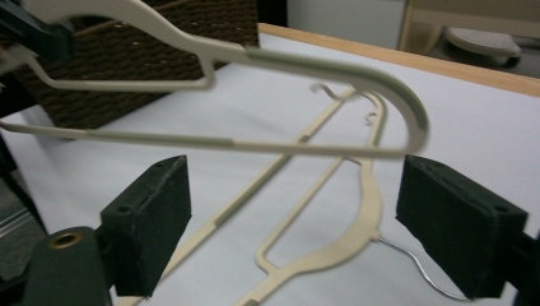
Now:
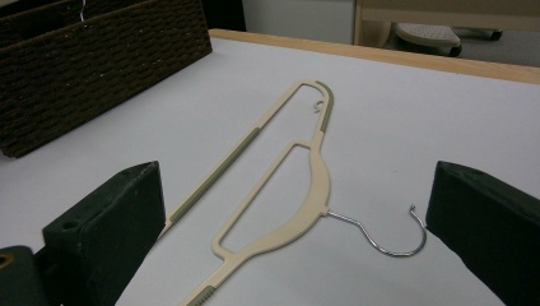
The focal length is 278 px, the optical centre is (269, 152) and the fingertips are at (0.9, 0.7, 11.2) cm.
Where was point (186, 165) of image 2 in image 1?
[231, 166]
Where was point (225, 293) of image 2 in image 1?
out of view
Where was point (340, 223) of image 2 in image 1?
[391, 251]
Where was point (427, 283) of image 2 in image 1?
out of view
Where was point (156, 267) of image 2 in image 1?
[199, 269]
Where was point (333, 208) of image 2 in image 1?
[384, 233]
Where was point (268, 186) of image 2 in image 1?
[315, 200]
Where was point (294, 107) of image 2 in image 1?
[345, 117]
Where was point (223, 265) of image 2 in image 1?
[267, 280]
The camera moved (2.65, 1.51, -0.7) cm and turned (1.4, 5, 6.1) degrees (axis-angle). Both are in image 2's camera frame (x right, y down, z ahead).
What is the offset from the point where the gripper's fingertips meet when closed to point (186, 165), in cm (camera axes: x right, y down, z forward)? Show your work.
Same point in image 1: (231, 166)
Lens distortion: small
Without the rotation = (231, 166) rotated by (-1.4, -5, -6.1) degrees = (208, 178)
Shift in x = 208 - 186 = 22 px
Pixels from centre = 208 - 269 = -61 px
Depth = (focal length * move right - pixels from centre * move ahead) / shift = (278 * 2.65 - (-61) * (-0.7)) / 22 = (736.7 - 42.7) / 22 = 694 / 22 = 31.5 cm
Right of the camera = (x - centre x) * depth / focal length = (186 - 269) * 31.5 / 278 = -9.4 cm
Down from the camera = (y - centre y) * depth / focal length = (165 - 152) * 31.5 / 278 = 1.5 cm
From the fingertips = (right, down, depth) - fingertips = (-9.4, 1.5, 31.5) - (0.9, 0.7, 11.2) = (-10.3, 0.8, 20.3) cm
If I closed now, would that point be between the fingertips? no
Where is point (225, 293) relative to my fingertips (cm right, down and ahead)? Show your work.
Same point in image 1: out of view, so can't triangulate
Estimated depth ~ 20.2 cm
Right of the camera = (x - centre x) * depth / focal length = (225 - 269) * 20.2 / 278 = -3.2 cm
Down from the camera = (y - centre y) * depth / focal length = (293 - 152) * 20.2 / 278 = 10.2 cm
From the fingertips = (right, down, depth) - fingertips = (-3.2, 10.2, 20.2) - (0.9, 0.7, 11.2) = (-4.1, 9.5, 9.0) cm
If I closed now, would that point be between the fingertips? no
